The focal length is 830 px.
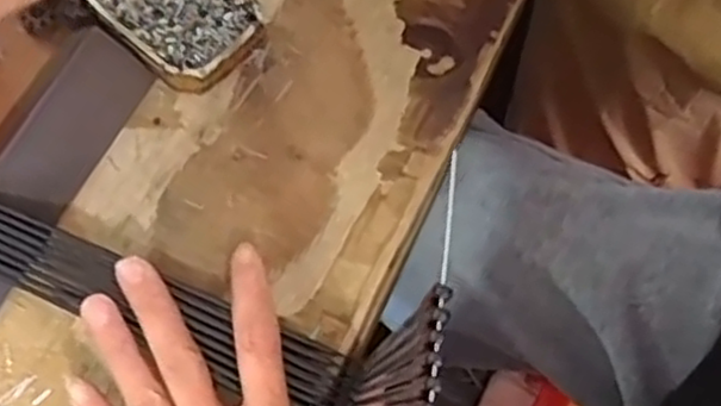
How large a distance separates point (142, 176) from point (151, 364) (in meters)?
0.100

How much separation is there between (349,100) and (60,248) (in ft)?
0.510

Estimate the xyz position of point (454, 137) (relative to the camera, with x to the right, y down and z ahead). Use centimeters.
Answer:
(4.7, -3.3, 41.5)

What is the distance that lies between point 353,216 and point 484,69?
103 millimetres

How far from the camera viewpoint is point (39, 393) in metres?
0.376

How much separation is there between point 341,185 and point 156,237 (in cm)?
9.2

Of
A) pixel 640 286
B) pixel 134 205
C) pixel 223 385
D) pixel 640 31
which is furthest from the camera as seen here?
pixel 640 31

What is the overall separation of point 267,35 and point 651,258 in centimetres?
24.5

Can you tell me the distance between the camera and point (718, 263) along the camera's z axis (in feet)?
1.575

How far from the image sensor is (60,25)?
0.423 metres

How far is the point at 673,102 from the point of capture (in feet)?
2.326

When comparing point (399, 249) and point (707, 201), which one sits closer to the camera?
point (399, 249)

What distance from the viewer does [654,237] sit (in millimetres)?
475

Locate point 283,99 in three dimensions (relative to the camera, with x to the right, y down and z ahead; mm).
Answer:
(-39, -52, 423)

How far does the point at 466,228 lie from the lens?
46.3 cm

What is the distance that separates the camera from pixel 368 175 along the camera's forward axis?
41.0 cm

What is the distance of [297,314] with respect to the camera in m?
0.387

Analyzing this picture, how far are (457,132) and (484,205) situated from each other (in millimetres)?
62

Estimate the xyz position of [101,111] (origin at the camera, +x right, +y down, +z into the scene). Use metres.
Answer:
(-0.126, -0.045, 0.412)

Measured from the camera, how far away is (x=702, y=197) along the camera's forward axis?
51.0cm

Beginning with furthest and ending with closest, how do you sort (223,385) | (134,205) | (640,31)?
(640,31)
(134,205)
(223,385)

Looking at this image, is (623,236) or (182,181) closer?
(182,181)
